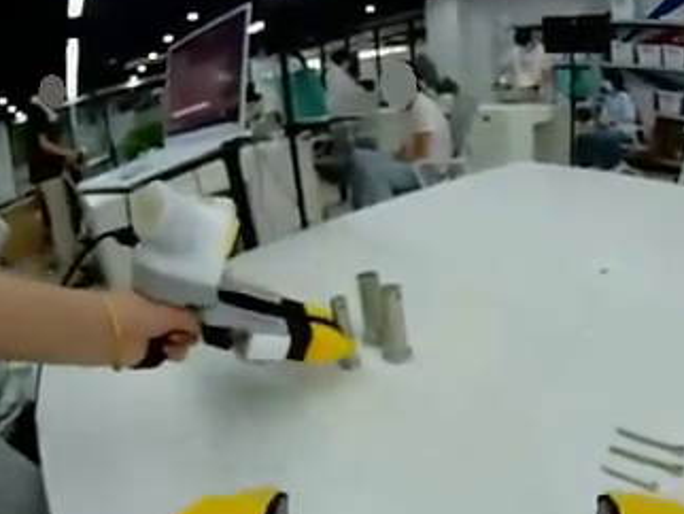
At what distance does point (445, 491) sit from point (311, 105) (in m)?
1.98

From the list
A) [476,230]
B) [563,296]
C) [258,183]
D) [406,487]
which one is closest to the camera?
[406,487]

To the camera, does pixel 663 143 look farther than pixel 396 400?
Yes

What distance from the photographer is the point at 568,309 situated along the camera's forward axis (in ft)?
1.32

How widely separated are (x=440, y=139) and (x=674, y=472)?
2386 mm

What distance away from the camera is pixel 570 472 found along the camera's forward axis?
0.23 m

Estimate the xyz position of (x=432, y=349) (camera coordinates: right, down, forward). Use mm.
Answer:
(78, 81, 382)

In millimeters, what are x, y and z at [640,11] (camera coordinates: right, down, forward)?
(3397, -3145, 3996)

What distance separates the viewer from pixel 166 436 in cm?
32.6

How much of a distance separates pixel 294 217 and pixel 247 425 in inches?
82.22

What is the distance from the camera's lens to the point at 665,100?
12.715 ft

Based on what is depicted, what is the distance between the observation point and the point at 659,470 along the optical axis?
0.20 m

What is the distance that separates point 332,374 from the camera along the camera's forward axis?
37.3cm

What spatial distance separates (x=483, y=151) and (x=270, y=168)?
1.97m

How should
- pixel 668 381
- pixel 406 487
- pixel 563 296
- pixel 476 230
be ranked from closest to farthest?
pixel 406 487, pixel 668 381, pixel 563 296, pixel 476 230

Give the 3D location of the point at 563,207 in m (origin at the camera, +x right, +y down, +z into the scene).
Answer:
(0.386, -0.095, 0.723)

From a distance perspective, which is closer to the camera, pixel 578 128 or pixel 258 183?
pixel 258 183

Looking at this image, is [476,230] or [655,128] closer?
[476,230]

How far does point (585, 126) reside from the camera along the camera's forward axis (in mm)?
3799

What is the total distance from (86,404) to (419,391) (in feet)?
1.07

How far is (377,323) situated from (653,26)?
18.333ft

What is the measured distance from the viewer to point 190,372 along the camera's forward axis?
41.3 cm

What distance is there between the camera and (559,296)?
0.43 m
